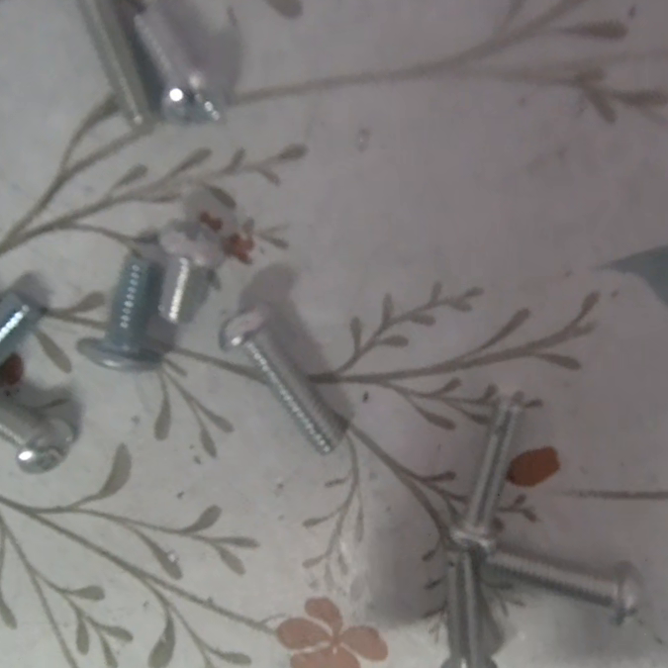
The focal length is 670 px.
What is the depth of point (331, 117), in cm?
9.2
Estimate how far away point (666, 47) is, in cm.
8.3
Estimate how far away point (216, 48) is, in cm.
9.2
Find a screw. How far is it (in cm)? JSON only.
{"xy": [245, 334], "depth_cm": 9.5}
